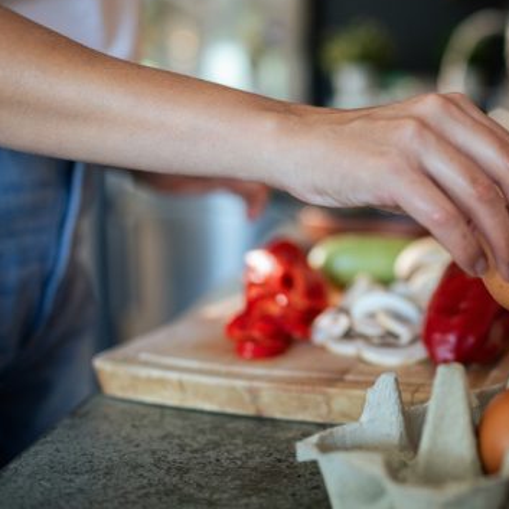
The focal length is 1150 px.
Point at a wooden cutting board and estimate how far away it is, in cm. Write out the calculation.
Pixel: (263, 384)
Endpoints: (94, 362), (505, 379)
Apparent size = sqrt((505 - 94)**2 + (379 - 362)**2) = 411 px
True size ~ 27.4 cm
Distance from the camera = focal length * true size / apparent size = 1150 * 27.4 / 411 = 76.7 cm
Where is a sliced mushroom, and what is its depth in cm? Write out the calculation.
Pixel: (385, 304)
Endpoints: (353, 303), (421, 312)
Apparent size = sqrt((421 - 353)**2 + (312 - 303)**2) = 69 px
True size ~ 5.1 cm
Distance from the camera = focal length * true size / apparent size = 1150 * 5.1 / 69 = 85.0 cm
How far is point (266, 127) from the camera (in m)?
0.605
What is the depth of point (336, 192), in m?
0.603
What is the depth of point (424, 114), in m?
0.593
